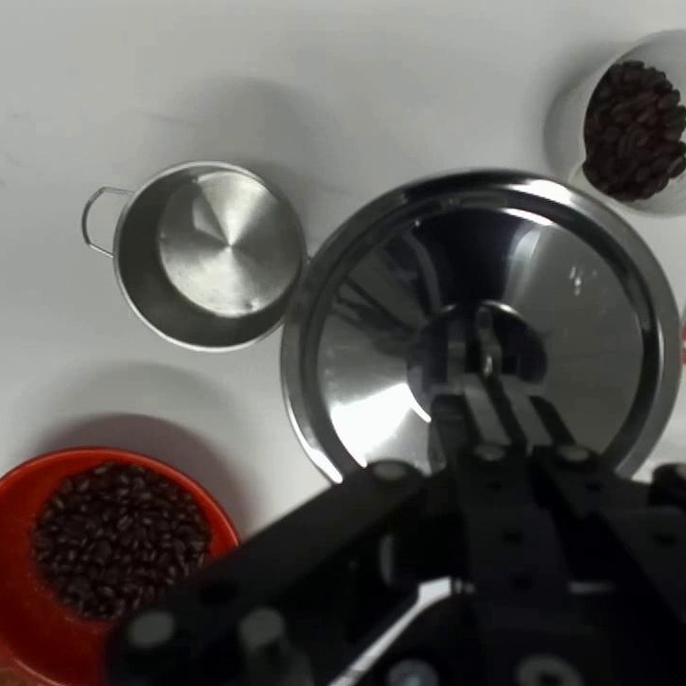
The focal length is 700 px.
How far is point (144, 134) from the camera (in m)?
0.397
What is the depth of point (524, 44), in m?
0.393
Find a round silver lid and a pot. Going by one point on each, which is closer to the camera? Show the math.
Round silver lid: pixel (585, 305), depth ≈ 17.9 cm
Pot: pixel (228, 249), depth ≈ 37.6 cm
Comparison: 17.9 < 37.6
Answer: round silver lid
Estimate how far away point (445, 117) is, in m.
0.401
